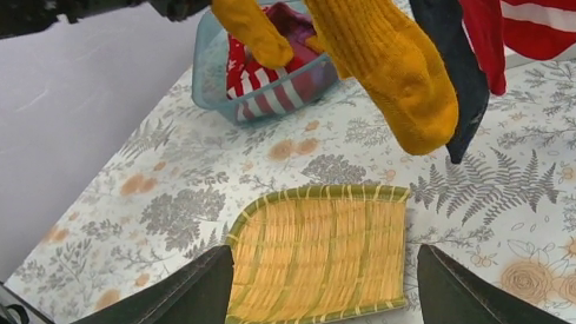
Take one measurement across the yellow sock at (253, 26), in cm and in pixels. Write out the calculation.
Real size ≈ 4.6 cm
Endpoints: (238, 38), (266, 17)
Size in pixels = √((266 − 238)² + (38 − 17)²) = 35 px
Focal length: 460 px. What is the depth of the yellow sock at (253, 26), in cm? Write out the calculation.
Depth = focal length × real size ÷ size in pixels = 460 × 4.6 ÷ 35 = 60.5 cm
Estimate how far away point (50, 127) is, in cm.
78.5
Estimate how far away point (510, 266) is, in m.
0.405
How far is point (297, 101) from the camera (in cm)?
65.8
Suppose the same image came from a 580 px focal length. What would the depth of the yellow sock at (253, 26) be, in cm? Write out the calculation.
Depth = focal length × real size ÷ size in pixels = 580 × 4.6 ÷ 35 = 76.2 cm
